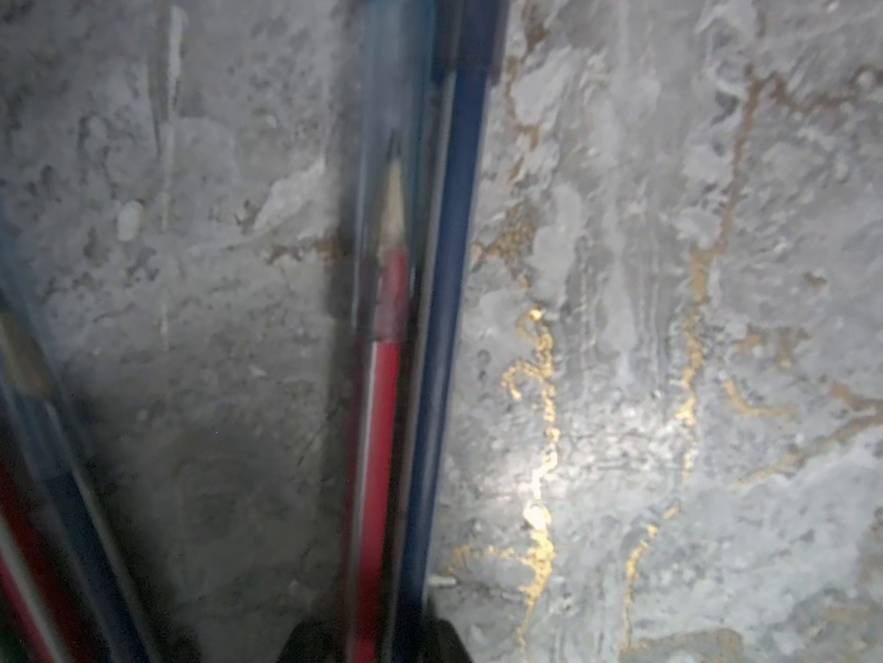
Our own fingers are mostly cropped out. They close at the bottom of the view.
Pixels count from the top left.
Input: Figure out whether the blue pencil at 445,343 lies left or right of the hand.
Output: right
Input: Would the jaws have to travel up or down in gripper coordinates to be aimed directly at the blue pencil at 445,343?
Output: up
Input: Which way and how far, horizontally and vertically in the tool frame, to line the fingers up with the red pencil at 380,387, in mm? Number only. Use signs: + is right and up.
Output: 1, 50
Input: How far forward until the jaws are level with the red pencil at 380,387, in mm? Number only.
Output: 9
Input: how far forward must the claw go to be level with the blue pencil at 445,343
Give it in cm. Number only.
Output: 1.2
